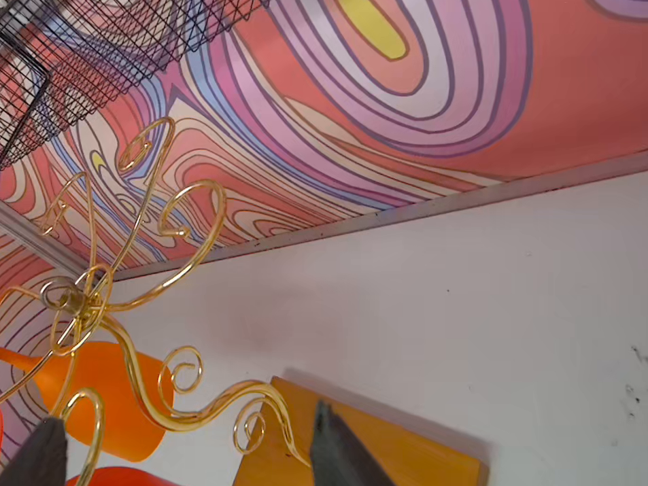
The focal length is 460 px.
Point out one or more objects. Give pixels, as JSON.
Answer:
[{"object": "wine glass rack", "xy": [79, 302]}, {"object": "orange glass", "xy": [112, 387]}]

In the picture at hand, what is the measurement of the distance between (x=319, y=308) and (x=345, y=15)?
0.32m

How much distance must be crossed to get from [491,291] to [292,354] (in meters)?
0.22

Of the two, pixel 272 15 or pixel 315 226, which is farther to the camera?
pixel 315 226

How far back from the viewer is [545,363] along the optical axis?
46.5 centimetres

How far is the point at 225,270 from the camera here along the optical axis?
0.73 metres

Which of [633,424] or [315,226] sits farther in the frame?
[315,226]

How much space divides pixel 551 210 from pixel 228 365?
40.1cm

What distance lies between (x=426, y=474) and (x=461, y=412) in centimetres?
6.0

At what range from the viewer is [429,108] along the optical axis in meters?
0.52

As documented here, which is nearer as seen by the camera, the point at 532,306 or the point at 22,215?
the point at 532,306

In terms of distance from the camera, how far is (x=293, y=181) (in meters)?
0.63

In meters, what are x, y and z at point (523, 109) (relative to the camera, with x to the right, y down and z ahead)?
(0.184, -0.125, 0.511)

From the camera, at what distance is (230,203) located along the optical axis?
688 mm

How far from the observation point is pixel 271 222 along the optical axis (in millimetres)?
712

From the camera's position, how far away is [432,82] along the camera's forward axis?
0.49 m

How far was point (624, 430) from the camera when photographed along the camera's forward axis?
423mm

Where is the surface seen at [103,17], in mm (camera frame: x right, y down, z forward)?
(-240, -235, 444)
